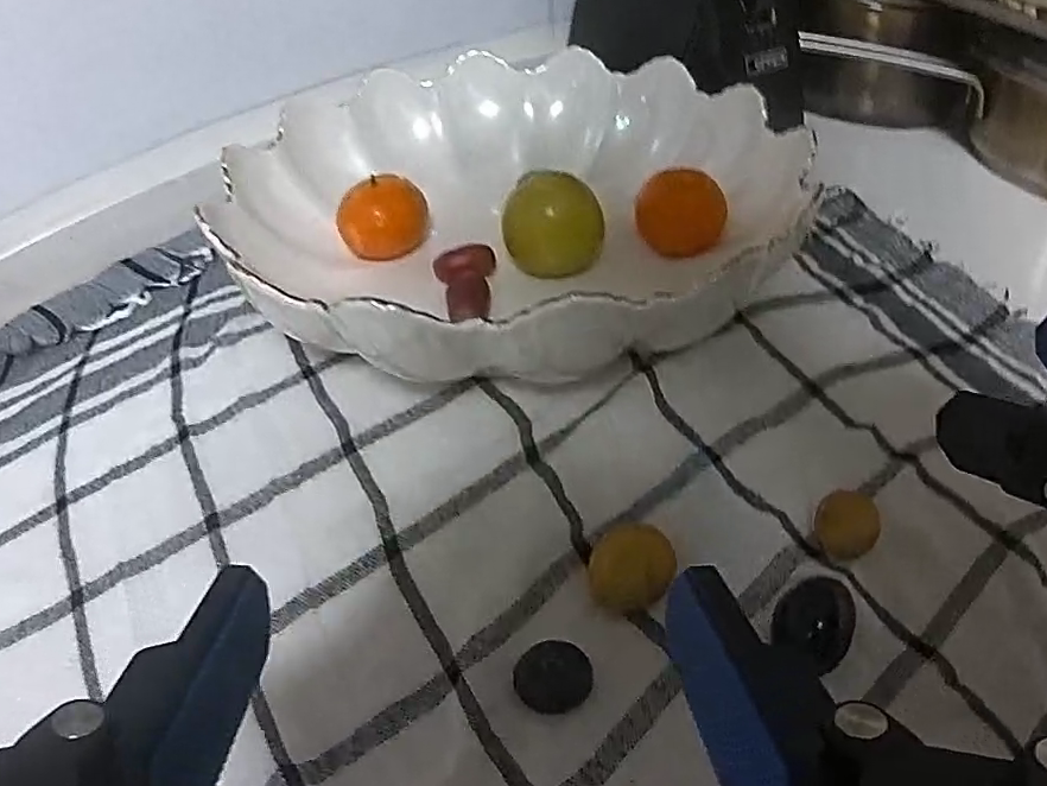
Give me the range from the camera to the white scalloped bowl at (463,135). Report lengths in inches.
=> 16.4 in or so.
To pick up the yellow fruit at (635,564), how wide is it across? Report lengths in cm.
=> Approximately 2.7 cm.
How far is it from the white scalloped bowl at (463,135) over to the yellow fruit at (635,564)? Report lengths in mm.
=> Roughly 300 mm.
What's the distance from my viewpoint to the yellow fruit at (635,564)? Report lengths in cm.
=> Approximately 20.1 cm.
